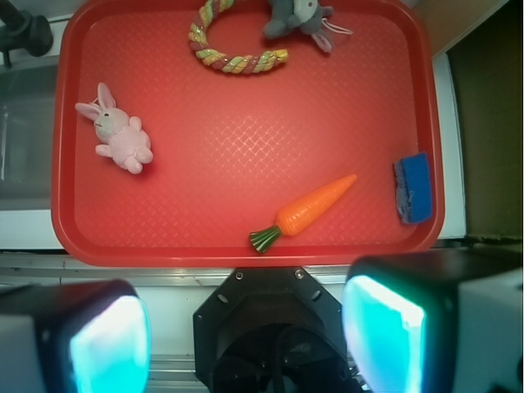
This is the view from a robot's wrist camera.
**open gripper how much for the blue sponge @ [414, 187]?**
It's about 3.3cm across.

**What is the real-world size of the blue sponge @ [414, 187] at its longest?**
It comes to about 6.7cm.

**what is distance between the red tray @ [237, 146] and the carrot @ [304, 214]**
Estimated: 9.8cm.

